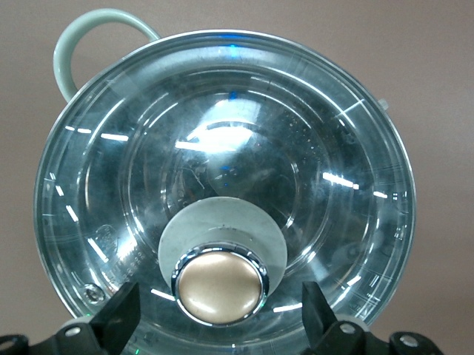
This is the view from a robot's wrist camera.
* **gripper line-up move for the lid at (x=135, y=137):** left: 0.061 metres and up: 0.089 metres
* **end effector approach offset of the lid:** 0.041 metres
